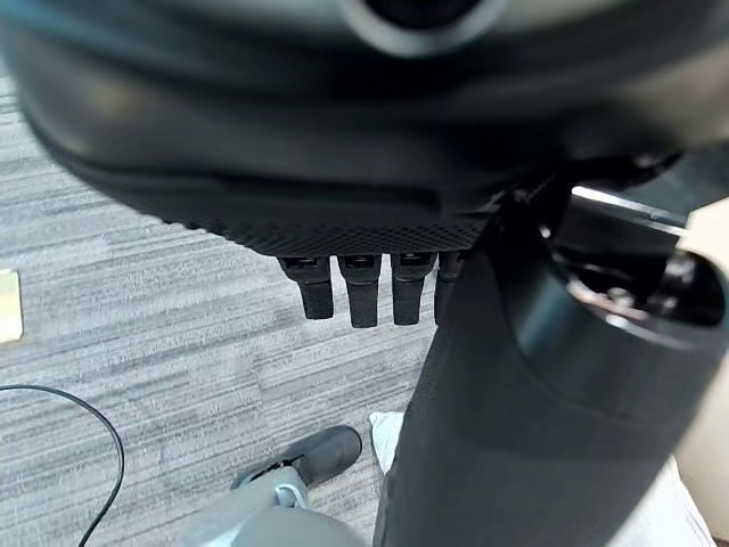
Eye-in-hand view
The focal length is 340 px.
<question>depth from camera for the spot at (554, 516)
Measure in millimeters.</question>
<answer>Its depth is about 69 millimeters.</answer>
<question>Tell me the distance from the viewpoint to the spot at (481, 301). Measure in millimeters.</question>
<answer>The camera is 66 millimeters from the spot at (481, 301).</answer>
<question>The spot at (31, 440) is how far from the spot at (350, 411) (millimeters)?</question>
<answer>roughly 484 millimeters</answer>
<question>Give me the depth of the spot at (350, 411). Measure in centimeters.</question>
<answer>Its depth is about 60.1 centimeters.</answer>
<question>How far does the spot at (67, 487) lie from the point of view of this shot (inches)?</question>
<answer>20.1 inches, roughly.</answer>
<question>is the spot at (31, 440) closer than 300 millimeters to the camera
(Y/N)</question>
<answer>N.</answer>
